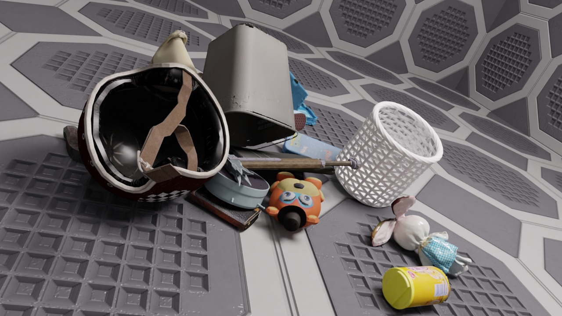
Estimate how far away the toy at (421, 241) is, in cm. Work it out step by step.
Opposite edges: (377, 224), (472, 261)
Actual size: about 21.2 cm
Apparent size = sqrt((472 - 377)^2 + (261 - 224)^2) = 102 px
Focal length: about 400 px
Depth = focal length * actual size / apparent size = 400 * 21.2 / 102 = 83.1 cm
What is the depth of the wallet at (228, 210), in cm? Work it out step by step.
Opposite edges: (188, 196), (255, 221)
Actual size: about 13.4 cm
Apparent size = sqrt((255 - 188)^2 + (221 - 196)^2) = 72 px
Depth = focal length * actual size / apparent size = 400 * 13.4 / 72 = 74.4 cm
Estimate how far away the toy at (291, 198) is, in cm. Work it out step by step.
Opposite edges: (290, 172), (290, 231)
Actual size: about 11.6 cm
Apparent size = 231 - 172 = 59 px
Depth = focal length * actual size / apparent size = 400 * 11.6 / 59 = 78.6 cm
